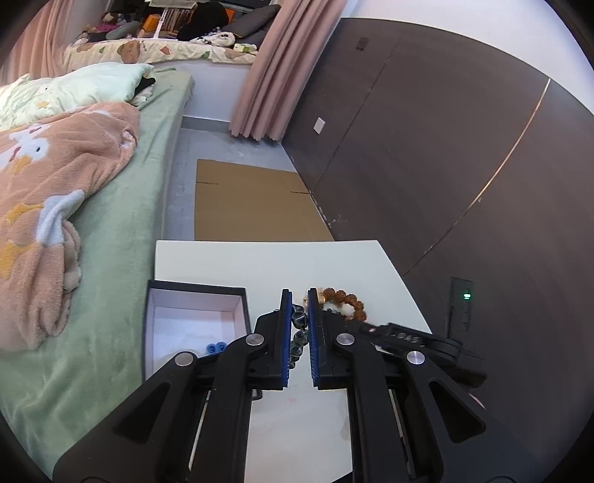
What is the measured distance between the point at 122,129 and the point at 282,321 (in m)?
0.539

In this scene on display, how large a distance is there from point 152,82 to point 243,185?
742mm

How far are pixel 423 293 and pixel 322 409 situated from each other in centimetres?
67.3

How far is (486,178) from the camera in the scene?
1.700ft

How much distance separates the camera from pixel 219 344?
22.4 cm

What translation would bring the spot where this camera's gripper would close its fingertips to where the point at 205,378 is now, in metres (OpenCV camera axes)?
(-0.031, 0.013, -0.068)

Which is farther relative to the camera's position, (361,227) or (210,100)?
(210,100)

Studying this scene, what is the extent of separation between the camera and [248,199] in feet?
3.771

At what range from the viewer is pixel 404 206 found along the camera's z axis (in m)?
0.820

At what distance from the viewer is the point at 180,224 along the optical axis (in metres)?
0.870

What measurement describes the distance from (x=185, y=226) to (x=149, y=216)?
597mm

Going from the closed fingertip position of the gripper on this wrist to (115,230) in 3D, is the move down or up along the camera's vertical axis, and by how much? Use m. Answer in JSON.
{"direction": "up", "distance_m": 0.046}

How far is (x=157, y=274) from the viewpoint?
0.825ft

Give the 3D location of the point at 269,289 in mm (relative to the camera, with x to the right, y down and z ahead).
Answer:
(-39, 72, 313)

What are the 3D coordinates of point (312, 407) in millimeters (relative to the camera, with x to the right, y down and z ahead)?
(18, 200, 215)

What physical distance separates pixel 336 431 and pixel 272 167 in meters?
1.471

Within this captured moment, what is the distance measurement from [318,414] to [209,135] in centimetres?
172.4

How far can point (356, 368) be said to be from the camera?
0.205 ft

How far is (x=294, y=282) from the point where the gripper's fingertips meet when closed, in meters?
0.212

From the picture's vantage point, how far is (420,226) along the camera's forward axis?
2.481 feet

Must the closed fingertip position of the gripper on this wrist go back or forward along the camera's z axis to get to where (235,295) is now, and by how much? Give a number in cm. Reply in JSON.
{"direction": "forward", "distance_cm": 9.7}

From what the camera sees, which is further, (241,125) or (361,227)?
(241,125)

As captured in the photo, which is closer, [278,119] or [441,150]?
[441,150]

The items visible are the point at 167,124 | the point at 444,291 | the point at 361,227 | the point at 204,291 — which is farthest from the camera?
the point at 361,227

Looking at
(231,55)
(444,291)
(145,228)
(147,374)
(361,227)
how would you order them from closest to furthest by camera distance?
(147,374) → (145,228) → (444,291) → (361,227) → (231,55)

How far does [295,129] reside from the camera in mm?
1588

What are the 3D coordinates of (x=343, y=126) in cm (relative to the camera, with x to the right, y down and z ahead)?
(25.2, -61.4, 112.9)
